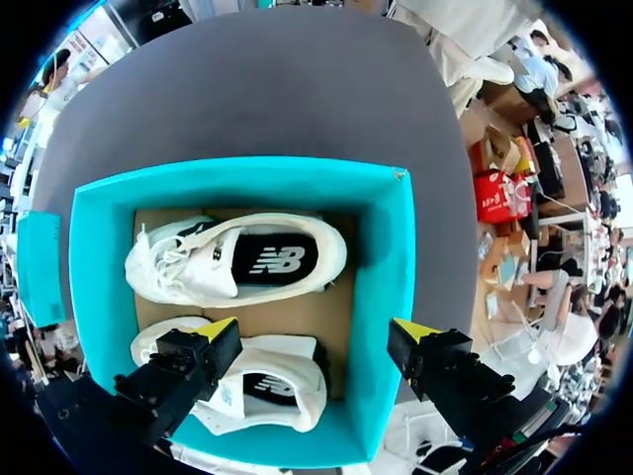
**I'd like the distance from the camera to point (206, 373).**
around 2.5 in

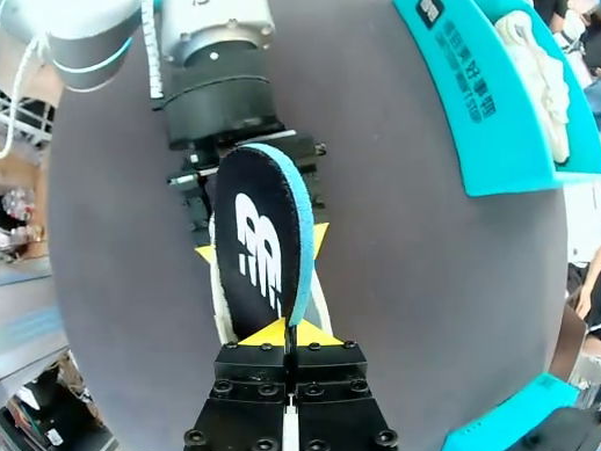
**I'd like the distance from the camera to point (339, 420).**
around 2.1 in

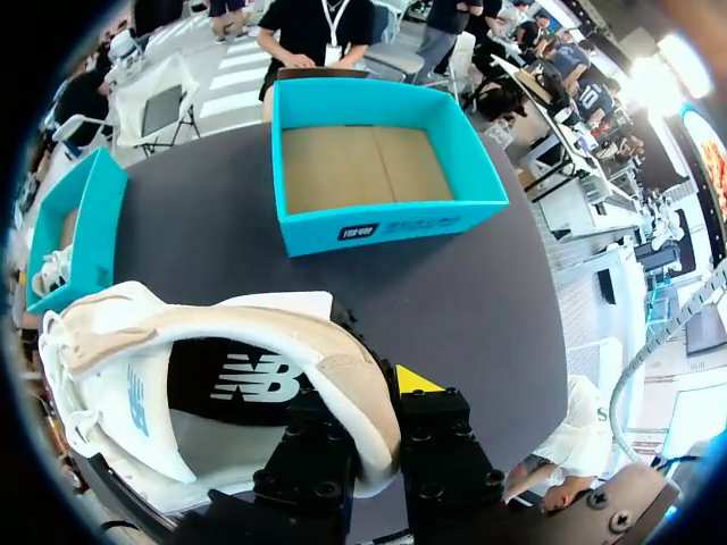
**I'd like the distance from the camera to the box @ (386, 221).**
around 13.0 in

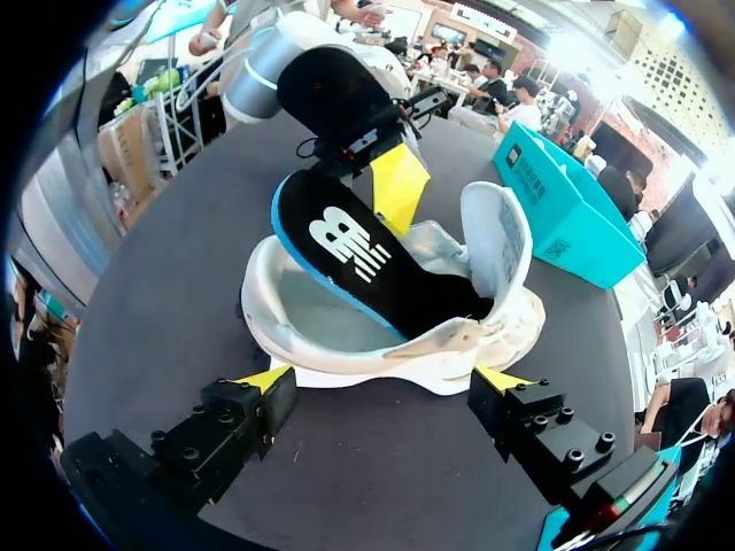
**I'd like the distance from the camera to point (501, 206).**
around 4.4 in

